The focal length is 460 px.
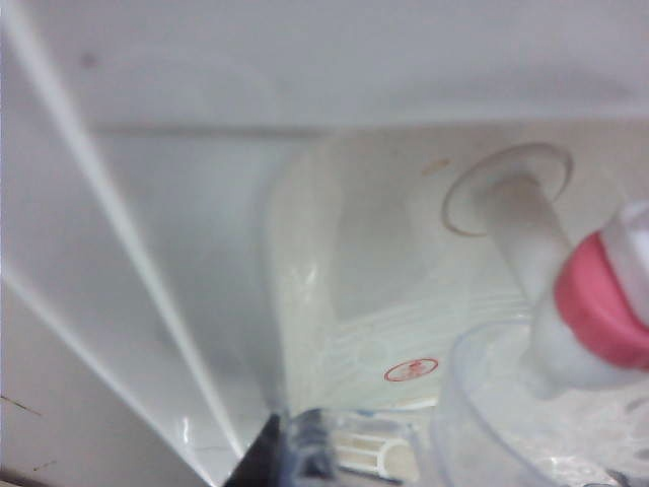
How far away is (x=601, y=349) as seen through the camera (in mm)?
86

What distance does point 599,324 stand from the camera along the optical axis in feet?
0.275
